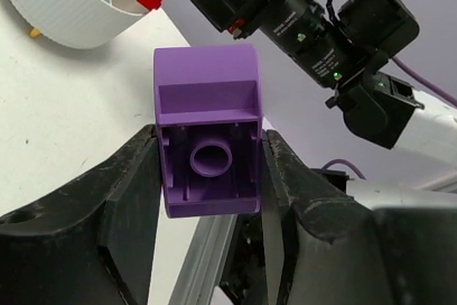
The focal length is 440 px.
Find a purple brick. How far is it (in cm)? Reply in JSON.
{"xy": [207, 92], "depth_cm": 13.2}
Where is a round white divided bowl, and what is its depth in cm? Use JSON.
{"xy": [85, 11], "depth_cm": 41.9}
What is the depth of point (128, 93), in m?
0.536
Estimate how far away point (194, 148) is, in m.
0.137
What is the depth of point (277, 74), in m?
0.797
